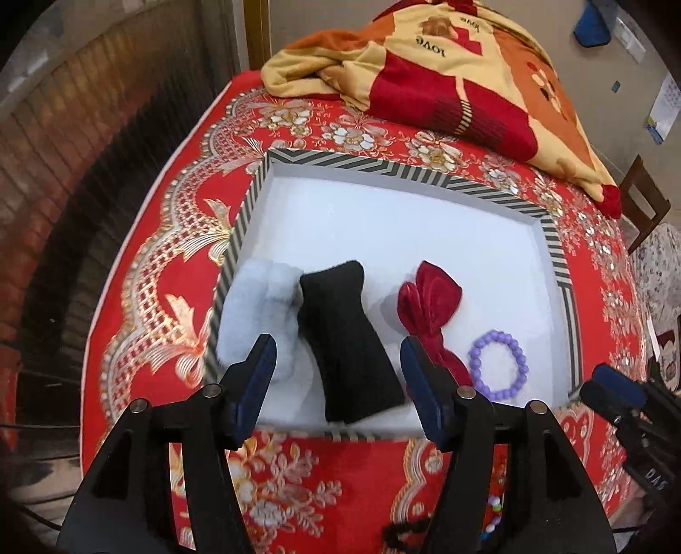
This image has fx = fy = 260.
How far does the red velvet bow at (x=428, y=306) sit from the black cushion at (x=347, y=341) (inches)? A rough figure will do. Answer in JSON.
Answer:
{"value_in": 3}
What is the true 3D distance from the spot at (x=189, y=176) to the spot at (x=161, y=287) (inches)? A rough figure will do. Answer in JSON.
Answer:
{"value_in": 5}
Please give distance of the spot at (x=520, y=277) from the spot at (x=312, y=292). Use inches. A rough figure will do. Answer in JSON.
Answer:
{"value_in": 9}
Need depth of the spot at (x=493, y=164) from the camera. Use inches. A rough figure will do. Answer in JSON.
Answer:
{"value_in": 12}
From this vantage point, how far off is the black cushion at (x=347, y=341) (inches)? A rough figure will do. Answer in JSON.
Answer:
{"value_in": 6}
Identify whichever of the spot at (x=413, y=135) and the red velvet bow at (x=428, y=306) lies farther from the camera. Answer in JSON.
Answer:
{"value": "spot at (x=413, y=135)"}
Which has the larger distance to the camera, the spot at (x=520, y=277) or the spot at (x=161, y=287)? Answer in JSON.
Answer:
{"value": "spot at (x=520, y=277)"}
